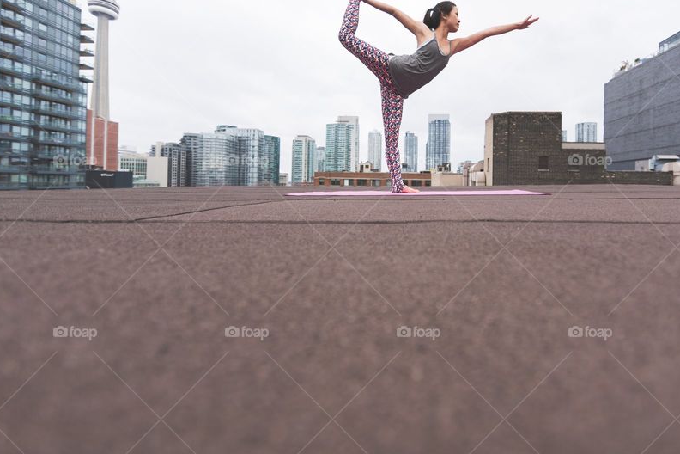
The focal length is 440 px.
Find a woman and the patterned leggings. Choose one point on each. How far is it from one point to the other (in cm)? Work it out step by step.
Woman: pixel (411, 64), depth ≈ 241.6 cm
Patterned leggings: pixel (384, 81), depth ≈ 254.9 cm
Offset across the image ≈ 16.7 cm
Depth offset = 254.9 − 241.6 = 13.3 cm
Straight-line distance = √(offset across the image² + depth offset²) = √(16.7² + 13.3²) = 21.3 cm
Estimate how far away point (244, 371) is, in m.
0.750
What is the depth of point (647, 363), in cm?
75.8
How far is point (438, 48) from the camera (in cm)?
239.8
